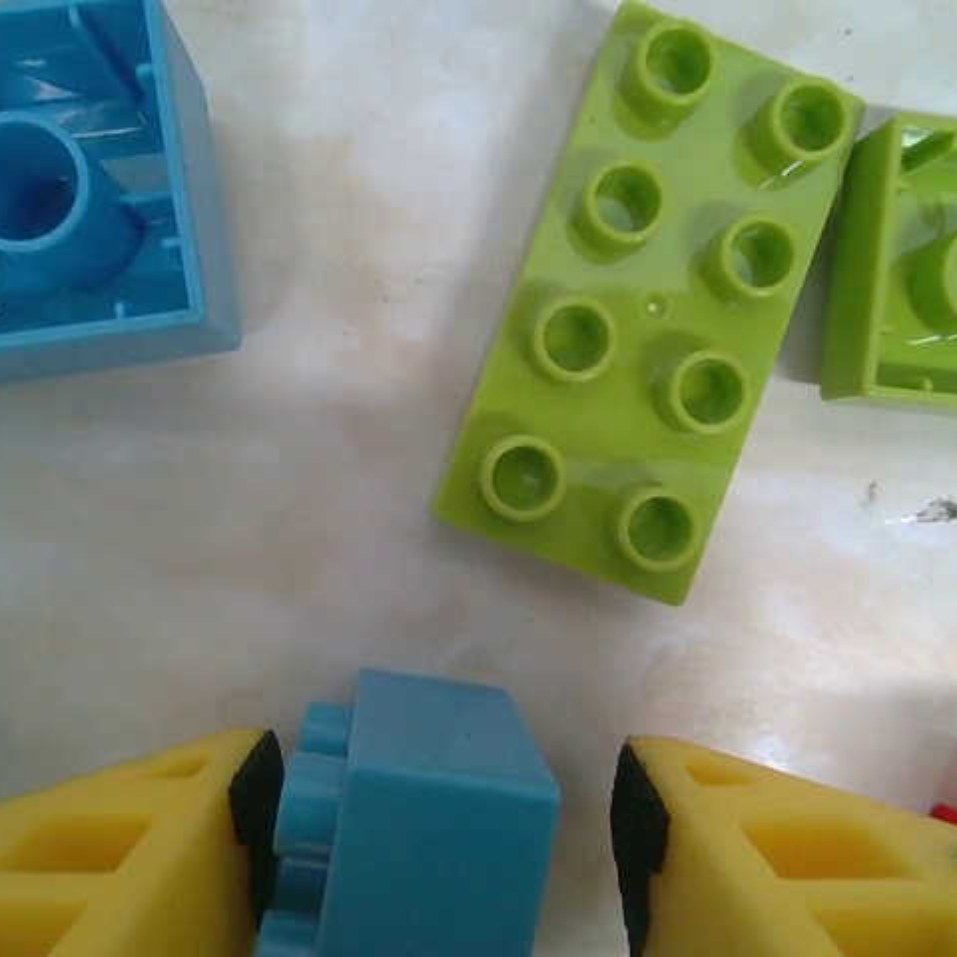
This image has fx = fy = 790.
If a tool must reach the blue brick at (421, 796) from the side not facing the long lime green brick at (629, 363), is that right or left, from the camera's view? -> left
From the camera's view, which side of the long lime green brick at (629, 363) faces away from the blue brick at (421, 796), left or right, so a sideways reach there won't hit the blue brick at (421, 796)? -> right
